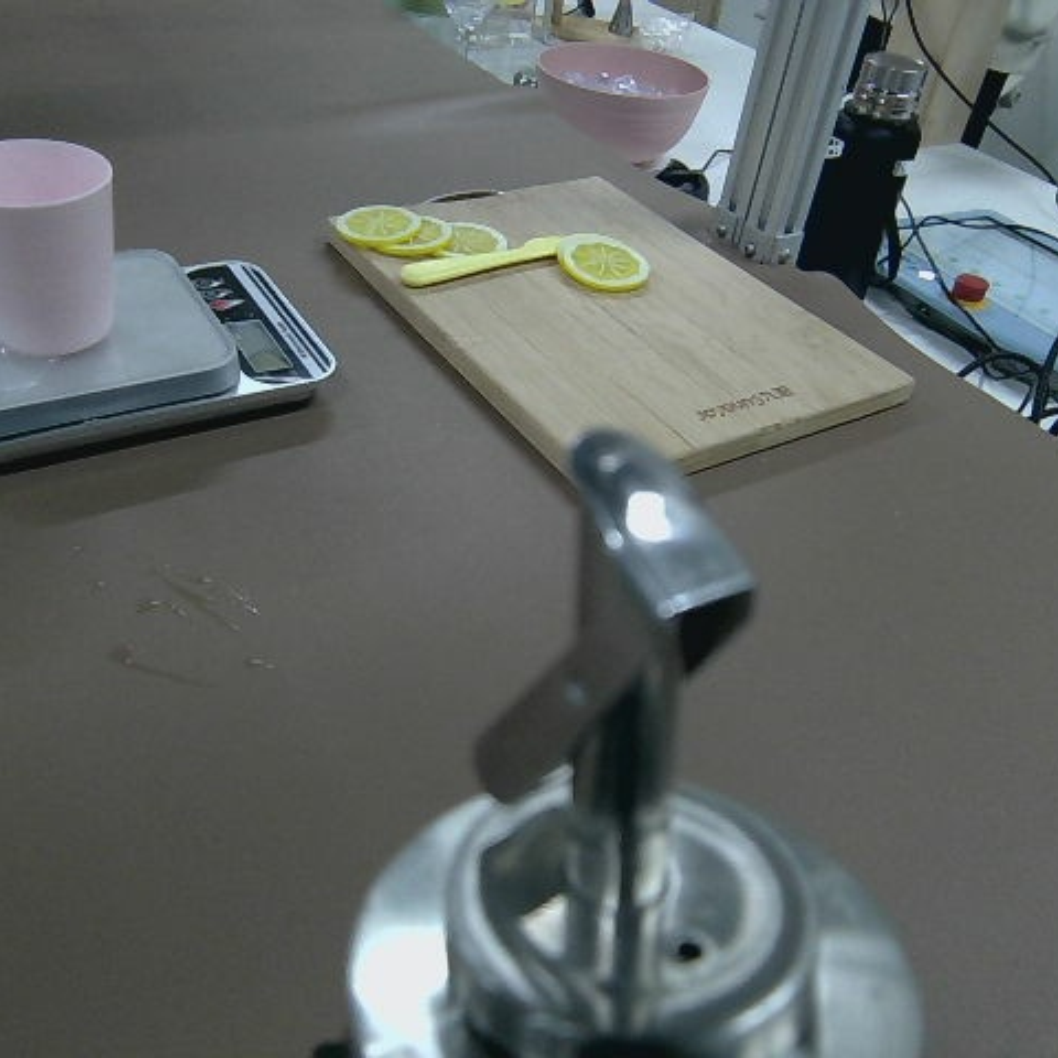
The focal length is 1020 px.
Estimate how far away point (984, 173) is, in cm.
124.6
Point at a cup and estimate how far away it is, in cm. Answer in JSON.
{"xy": [45, 208], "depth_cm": 44.2}
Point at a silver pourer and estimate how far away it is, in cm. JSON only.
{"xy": [600, 909], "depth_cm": 14.6}
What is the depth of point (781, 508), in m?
0.53
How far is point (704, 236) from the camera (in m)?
0.77
